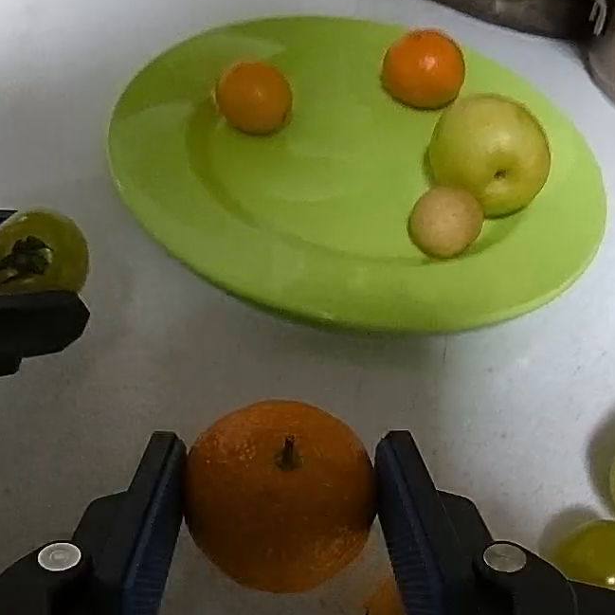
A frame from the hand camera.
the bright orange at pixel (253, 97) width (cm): 3.4
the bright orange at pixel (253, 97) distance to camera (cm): 24.0
